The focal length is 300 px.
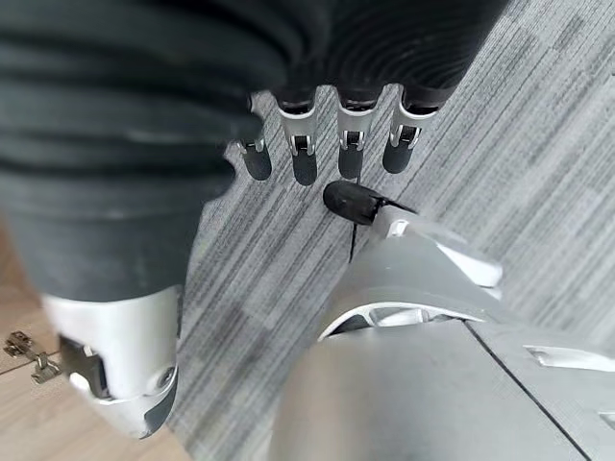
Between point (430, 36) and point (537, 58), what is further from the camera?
point (537, 58)

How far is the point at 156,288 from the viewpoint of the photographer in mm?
73

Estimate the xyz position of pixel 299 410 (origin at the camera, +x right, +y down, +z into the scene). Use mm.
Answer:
(2, 68, 126)

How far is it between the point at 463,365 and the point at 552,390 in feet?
0.099

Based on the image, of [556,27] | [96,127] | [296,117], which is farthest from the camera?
[556,27]

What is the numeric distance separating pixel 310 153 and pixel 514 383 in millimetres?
134

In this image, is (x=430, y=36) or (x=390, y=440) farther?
(x=390, y=440)

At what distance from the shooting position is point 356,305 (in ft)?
0.517

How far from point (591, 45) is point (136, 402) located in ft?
2.591

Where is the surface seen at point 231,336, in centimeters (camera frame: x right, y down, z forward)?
(-12.7, 18.6, 62.3)

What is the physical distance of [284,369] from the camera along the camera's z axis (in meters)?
0.616

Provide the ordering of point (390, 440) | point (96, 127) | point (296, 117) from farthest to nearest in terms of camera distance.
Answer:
1. point (296, 117)
2. point (390, 440)
3. point (96, 127)

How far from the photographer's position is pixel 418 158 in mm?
557

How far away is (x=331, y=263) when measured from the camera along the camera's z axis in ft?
1.932

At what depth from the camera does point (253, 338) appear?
0.617 metres

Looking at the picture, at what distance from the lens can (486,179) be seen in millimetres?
547

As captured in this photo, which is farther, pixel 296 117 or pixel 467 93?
pixel 467 93

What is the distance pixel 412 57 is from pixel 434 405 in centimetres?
10.4

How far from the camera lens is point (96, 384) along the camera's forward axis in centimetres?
8.0

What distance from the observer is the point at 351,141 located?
0.161m

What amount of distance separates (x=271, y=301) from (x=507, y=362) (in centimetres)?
50.5

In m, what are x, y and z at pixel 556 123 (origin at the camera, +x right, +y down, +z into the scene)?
(0.451, -0.209, 0.528)

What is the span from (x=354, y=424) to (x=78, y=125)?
112mm
